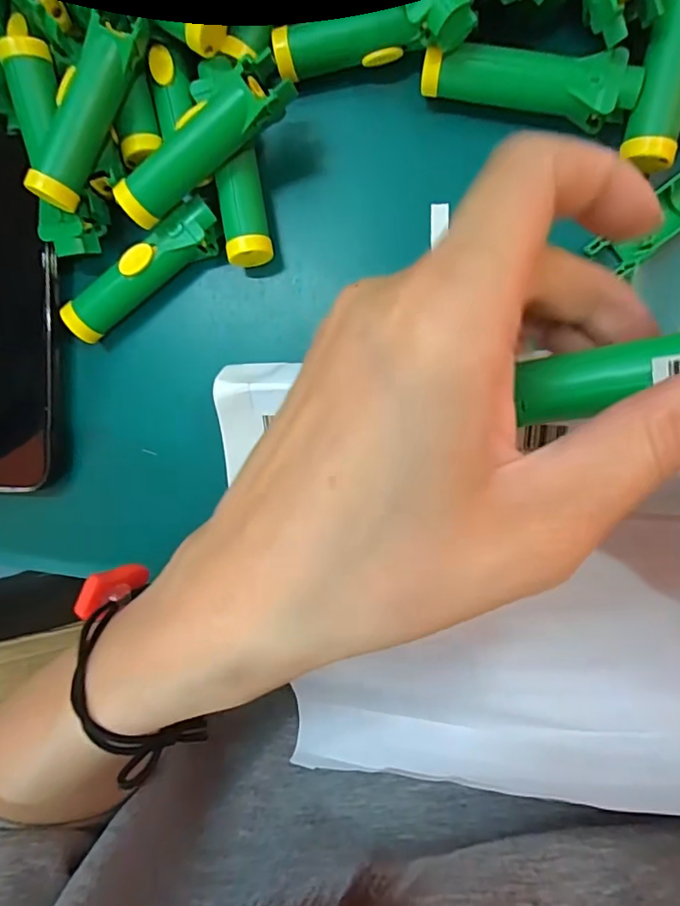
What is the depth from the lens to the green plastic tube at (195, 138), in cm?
21.2
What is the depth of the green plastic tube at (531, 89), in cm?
20.9
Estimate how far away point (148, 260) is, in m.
0.227
